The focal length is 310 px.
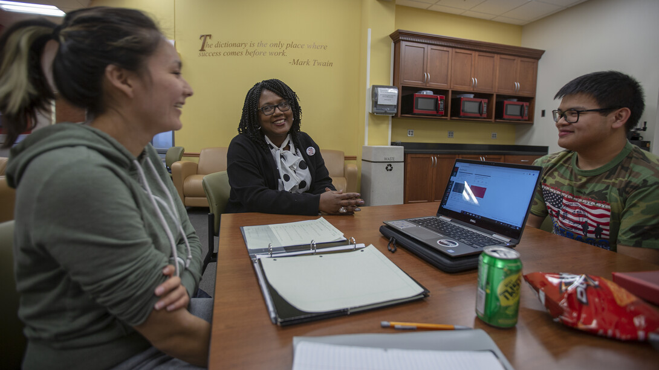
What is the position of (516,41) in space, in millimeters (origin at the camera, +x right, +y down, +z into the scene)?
(3235, -2485, 5414)

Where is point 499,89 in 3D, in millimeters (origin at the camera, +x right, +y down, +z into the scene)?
(2652, -1488, 4863)

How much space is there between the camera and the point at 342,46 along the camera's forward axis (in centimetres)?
475

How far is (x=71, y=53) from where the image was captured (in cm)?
62

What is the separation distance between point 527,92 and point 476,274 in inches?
213

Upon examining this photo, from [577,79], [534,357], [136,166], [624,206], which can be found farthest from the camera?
[577,79]

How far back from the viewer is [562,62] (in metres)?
4.70

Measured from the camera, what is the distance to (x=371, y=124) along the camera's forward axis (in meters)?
4.51

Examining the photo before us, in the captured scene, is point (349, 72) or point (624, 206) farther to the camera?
point (349, 72)

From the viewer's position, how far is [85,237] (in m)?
0.50

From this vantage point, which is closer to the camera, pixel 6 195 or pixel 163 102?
pixel 163 102

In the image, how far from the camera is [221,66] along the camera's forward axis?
14.9ft

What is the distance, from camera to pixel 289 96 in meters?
1.84

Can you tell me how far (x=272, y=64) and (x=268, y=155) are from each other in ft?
10.9

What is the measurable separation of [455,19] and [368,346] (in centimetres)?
576

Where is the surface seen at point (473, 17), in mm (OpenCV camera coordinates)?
(2348, -2737, 5082)

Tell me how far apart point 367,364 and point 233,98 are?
4.68 m

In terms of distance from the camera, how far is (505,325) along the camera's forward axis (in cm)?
54

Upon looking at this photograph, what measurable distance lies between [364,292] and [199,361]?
0.37m

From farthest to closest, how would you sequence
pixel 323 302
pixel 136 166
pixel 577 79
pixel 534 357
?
pixel 577 79, pixel 136 166, pixel 323 302, pixel 534 357

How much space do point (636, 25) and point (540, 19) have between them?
1.46 metres

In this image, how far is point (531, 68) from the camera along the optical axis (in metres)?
5.02

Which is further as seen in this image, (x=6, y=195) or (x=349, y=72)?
(x=349, y=72)
